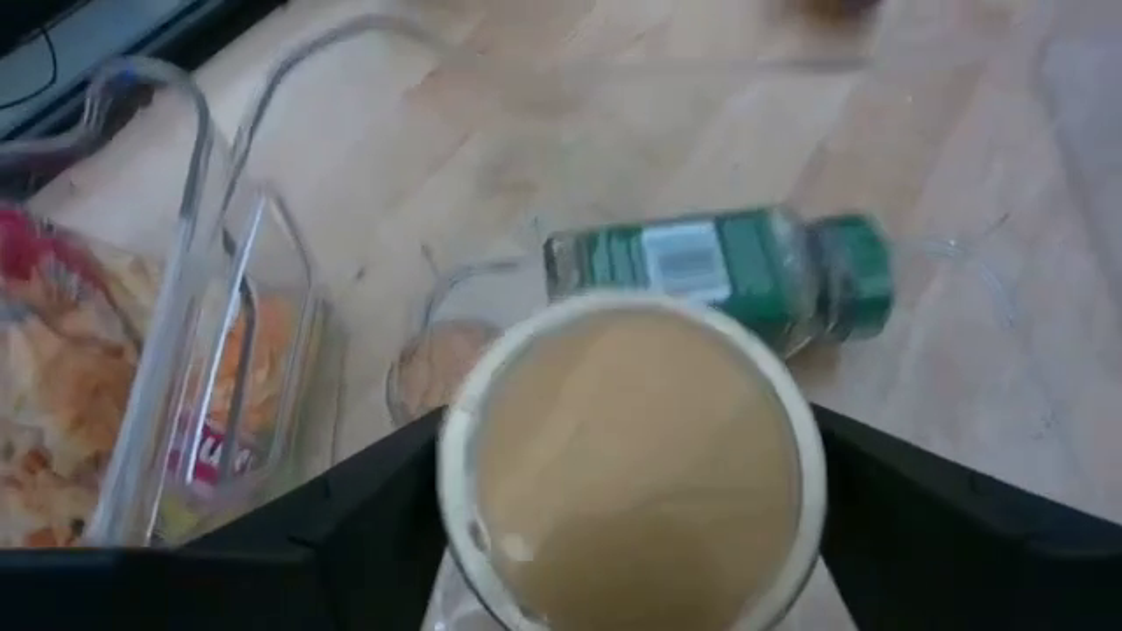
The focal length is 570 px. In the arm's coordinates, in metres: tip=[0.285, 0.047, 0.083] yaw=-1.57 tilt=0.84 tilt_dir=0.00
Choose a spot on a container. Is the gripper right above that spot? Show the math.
Container: at (582, 489)
Where the gripper would land: (618, 420)
Gap right in the image ~ -0.007 m
Gap up in the image ~ -0.018 m
Image right, in the arm's axes = (cos(yaw), sin(yaw)) = (cos(-1.57), sin(-1.57)) = (0.001, -1.000)
Image up, in the arm's axes = (-sin(yaw), cos(yaw)) = (1.000, 0.001)
Move = gap right * image right + gap up * image up = -0.007 * (0.001, -1.000) + (-0.018) * (1.000, 0.001) = (-0.018, 0.007) m
Target = tip + move = (0.285, 0.047) + (-0.018, 0.007) = (0.267, 0.054) m
Length of the move = sqrt((-0.018)**2 + 0.007**2) = 0.019 m
Lined up (within 0.02 m)? 0.019 < 0.02, so yes
